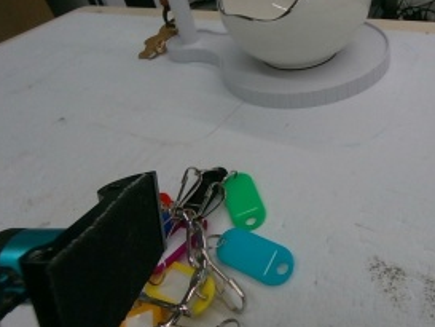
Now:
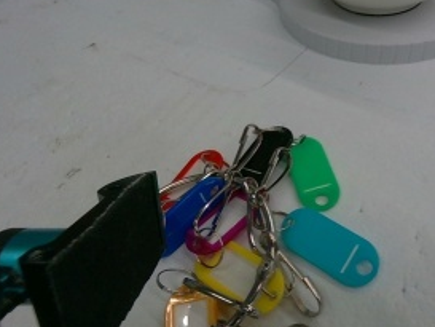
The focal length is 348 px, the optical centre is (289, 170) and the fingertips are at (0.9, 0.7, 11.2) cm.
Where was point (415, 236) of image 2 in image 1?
[325, 240]
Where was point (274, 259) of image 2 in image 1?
[206, 268]
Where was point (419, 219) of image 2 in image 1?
[330, 226]
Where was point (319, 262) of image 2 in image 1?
[247, 269]
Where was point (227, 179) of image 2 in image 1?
[170, 213]
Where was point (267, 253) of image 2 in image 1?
[200, 265]
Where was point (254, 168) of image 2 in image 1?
[194, 202]
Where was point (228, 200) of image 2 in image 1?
[173, 230]
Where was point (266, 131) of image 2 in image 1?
[206, 172]
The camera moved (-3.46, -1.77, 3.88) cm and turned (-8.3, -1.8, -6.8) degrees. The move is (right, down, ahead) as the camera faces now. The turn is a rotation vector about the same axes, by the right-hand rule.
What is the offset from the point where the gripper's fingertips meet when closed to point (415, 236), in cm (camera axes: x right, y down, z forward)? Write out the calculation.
Match in image 1: (325, 240)
Lens distortion: small
Corrected for the turn = (325, 240) rotated by (8.3, 1.8, 6.8) degrees = (330, 193)
Parallax in x = 330 - 415 = -85 px
Pixels from centre = 330 - 289 = 41 px
Depth = (focal length × move right - pixels from centre × move ahead) / parallax = (348 × (-3.46) - 41 × 3.88) / (-85) = (-1204.08 - 159.08) / (-85) = -1363.16 / (-85) = 16.0 cm
Right of the camera = (x - centre x) × depth / focal length = (415 - 289) × 16.0 / 348 = 5.8 cm
Down from the camera = (y - centre y) × depth / focal length = (236 - 170) × 16.0 / 348 = 3.0 cm
From the fingertips = (right, down, depth) - fingertips = (5.8, 3.0, 16.0) - (0.9, 0.7, 11.2) = (4.9, 2.3, 4.8) cm
Would closing now pinch that exact spot? no
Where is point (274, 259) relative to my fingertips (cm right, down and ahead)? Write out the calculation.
Match in image 1: (206, 268)
Lens distortion: small
Corrected for the turn = (206, 268) rotated by (8.3, 1.8, 6.8) degrees = (212, 206)
Parallax in x = 212 - 274 = -62 px
Pixels from centre = 212 - 289 = -77 px
Depth = (focal length × move right - pixels from centre × move ahead) / parallax = (348 × (-3.46) - (-77) × 3.88) / (-62) = (-1204.08 - (-298.76)) / (-62) = -905.32 / (-62) = 14.6 cm
Right of the camera = (x - centre x) × depth / focal length = (274 - 289) × 14.6 / 348 = -0.6 cm
Down from the camera = (y - centre y) × depth / focal length = (259 - 170) × 14.6 / 348 = 3.7 cm
From the fingertips = (right, down, depth) - fingertips = (-0.6, 3.7, 14.6) - (0.9, 0.7, 11.2) = (-1.5, 3.0, 3.4) cm
Would closing now pinch that exact spot? no
